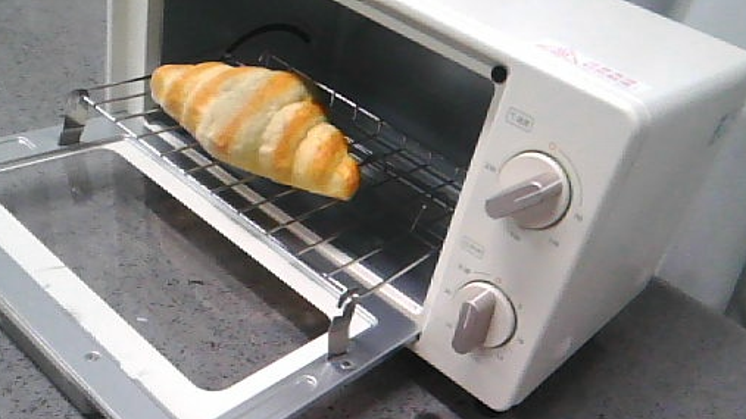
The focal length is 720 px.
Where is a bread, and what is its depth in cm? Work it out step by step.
Pixel: (255, 118)
Edges: (241, 168), (277, 70)
Apparent size = √((277 - 241)² + (168 - 70)²) = 104 px
True size ≈ 6.4 cm
Distance = focal length × true size / apparent size = 720 × 6.4 / 104 = 44.3 cm
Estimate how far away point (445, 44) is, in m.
0.343
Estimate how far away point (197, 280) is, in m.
0.460
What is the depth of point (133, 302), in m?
0.429
